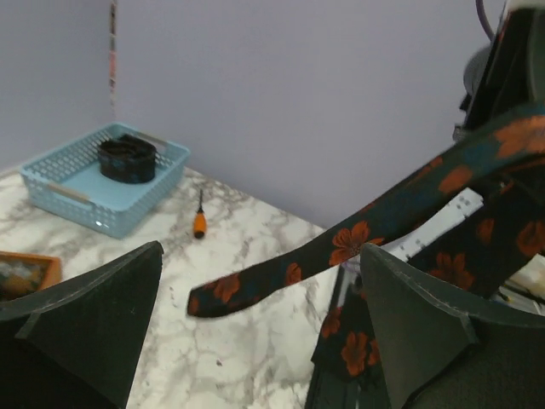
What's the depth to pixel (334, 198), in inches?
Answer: 33.7 inches, roughly.
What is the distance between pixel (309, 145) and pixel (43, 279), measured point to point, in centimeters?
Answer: approx 59.2 centimeters
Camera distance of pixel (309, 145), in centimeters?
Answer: Around 80.8 centimeters.
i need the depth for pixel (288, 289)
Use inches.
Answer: Roughly 26.1 inches.
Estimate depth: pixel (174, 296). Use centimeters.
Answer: 57.1 centimeters from the camera.
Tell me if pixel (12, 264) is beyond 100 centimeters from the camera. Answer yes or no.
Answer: no
